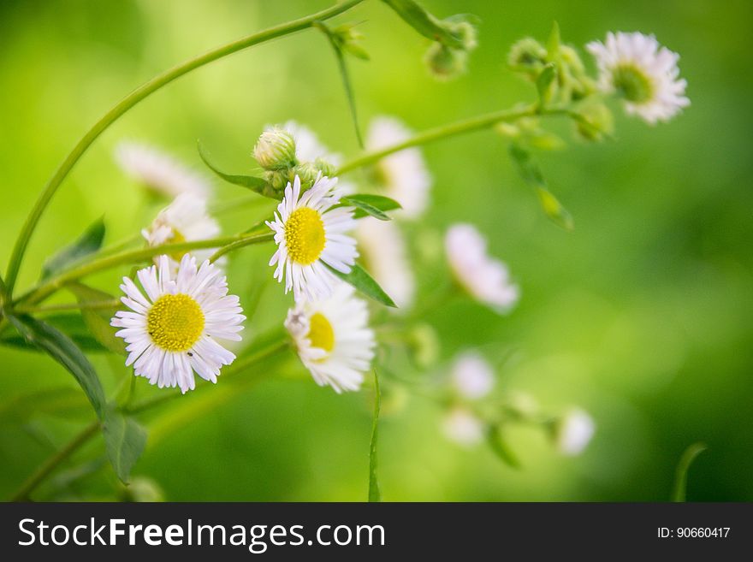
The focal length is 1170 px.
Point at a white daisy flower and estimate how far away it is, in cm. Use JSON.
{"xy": [179, 322], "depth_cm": 15.5}
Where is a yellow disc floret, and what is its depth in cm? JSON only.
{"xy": [305, 235], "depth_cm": 15.9}
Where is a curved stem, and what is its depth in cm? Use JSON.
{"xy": [134, 257], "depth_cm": 15.9}
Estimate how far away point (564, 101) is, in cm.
18.3
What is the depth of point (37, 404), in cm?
18.6
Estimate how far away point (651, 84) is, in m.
0.18
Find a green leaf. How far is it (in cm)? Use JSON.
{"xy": [372, 445], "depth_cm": 15.7}
